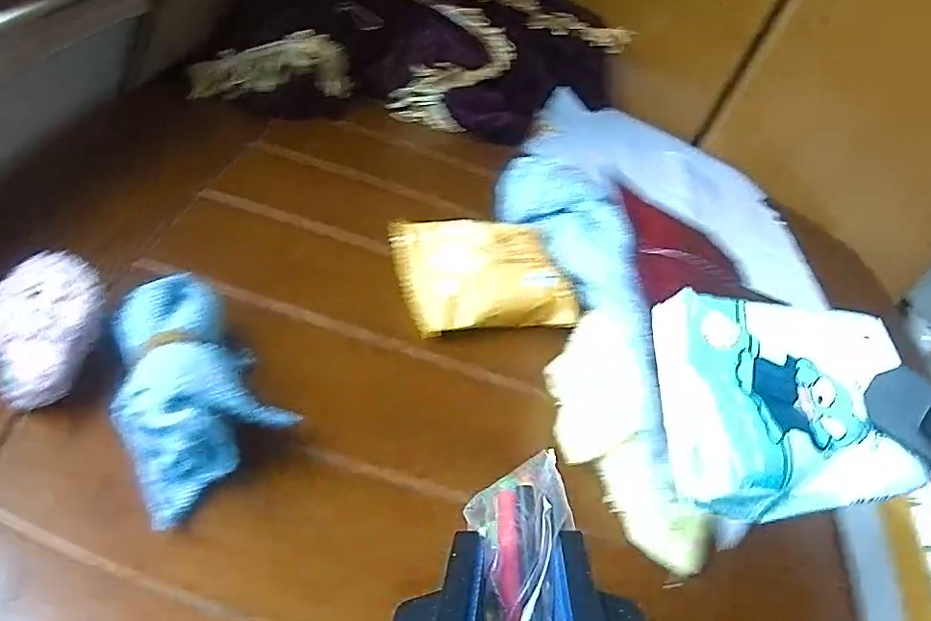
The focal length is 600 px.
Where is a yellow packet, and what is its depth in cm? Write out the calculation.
Position in the image: (467, 274)
Opposite edges: (399, 280), (556, 269)
Size in pixels = √((556 - 399)² + (280 - 269)²) = 157 px
Actual size ≈ 7.2 cm
Depth = focal length · actual size / size in pixels = 600 · 7.2 / 157 = 27.5 cm
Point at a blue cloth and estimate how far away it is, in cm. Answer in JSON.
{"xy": [179, 396], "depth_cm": 14.9}
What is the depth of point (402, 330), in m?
0.249
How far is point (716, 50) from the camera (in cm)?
56.2
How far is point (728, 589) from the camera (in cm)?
22.7
